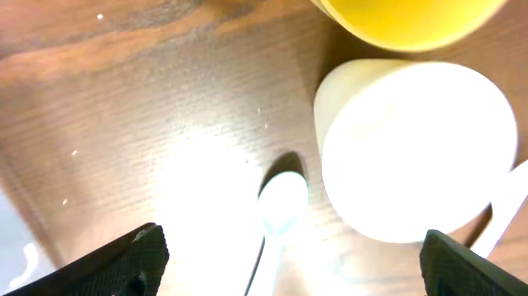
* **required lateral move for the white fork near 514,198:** right
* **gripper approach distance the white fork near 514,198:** 11.8 centimetres
